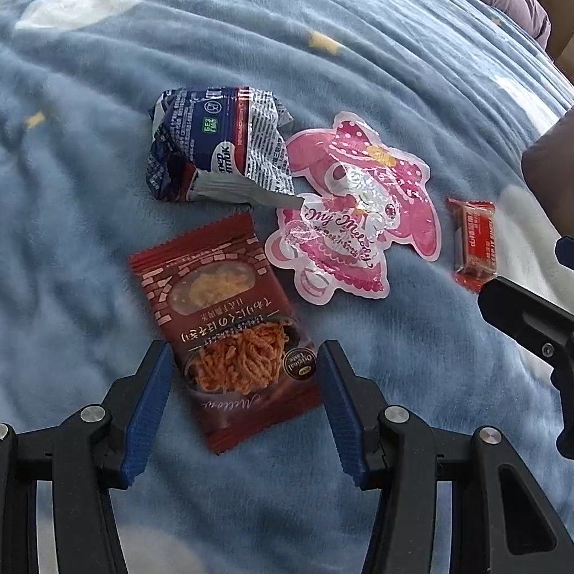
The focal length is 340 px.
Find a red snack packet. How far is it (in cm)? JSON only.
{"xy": [245, 353], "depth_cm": 12.7}
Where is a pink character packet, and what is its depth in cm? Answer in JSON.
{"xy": [373, 202], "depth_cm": 15.7}
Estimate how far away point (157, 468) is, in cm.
11.0
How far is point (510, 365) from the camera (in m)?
0.135
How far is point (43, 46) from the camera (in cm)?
20.4
